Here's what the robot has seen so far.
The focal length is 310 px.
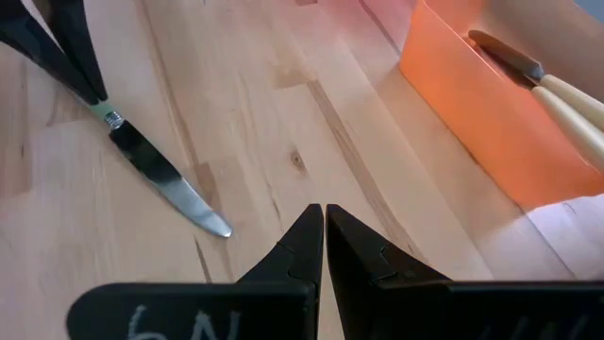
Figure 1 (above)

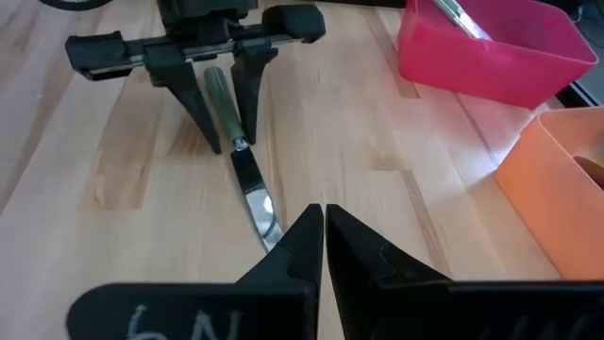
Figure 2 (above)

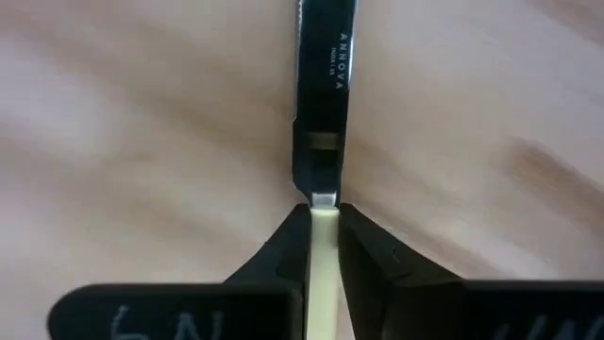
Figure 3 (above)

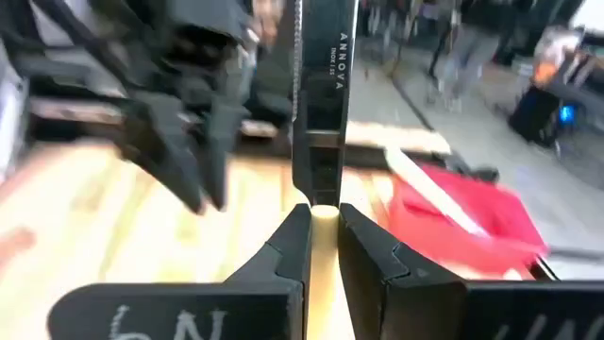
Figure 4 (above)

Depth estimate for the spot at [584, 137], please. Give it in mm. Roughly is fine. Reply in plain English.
Roughly 3020mm from the viewpoint.
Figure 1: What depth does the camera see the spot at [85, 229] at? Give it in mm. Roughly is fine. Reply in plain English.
Depth: 191mm.
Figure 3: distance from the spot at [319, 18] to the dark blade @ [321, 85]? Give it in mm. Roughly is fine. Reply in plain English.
Estimated: 18mm.
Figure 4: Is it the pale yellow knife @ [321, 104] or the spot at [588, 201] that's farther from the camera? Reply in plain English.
The spot at [588, 201] is the farther one.
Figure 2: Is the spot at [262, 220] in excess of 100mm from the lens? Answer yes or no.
yes
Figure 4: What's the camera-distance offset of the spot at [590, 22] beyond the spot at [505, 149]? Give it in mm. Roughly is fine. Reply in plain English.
427mm.
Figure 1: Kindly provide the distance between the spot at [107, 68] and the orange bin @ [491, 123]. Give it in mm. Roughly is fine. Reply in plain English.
My estimate is 300mm.
